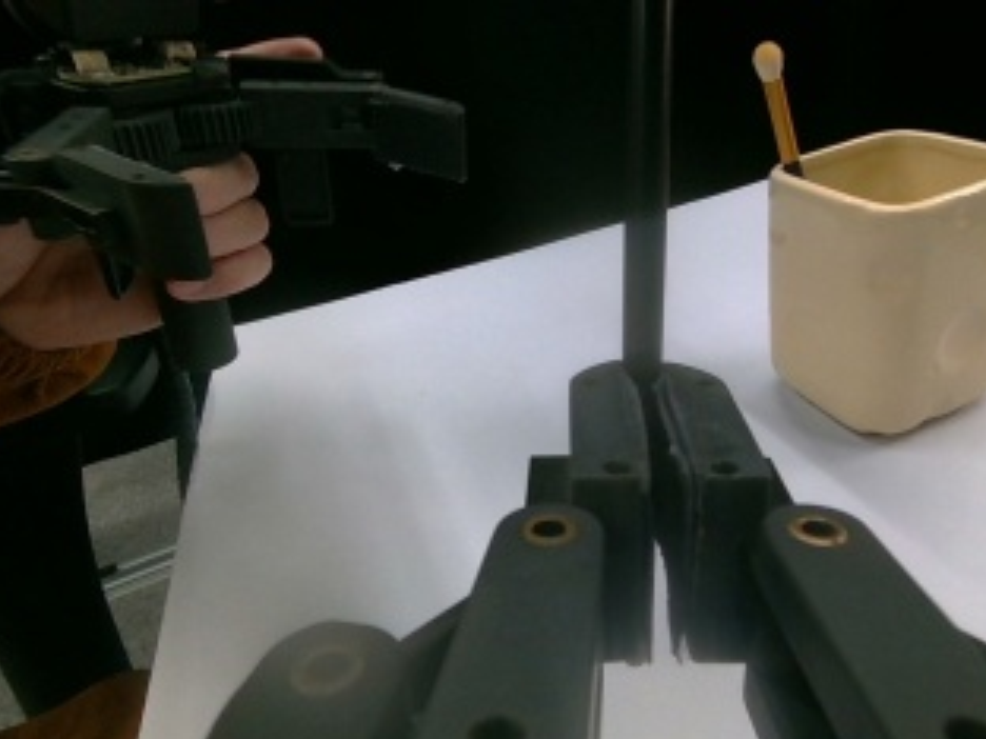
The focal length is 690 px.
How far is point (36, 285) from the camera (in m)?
0.25
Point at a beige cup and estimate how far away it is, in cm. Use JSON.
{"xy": [905, 213], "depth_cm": 24.3}
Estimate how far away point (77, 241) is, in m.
0.25
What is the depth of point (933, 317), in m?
0.27
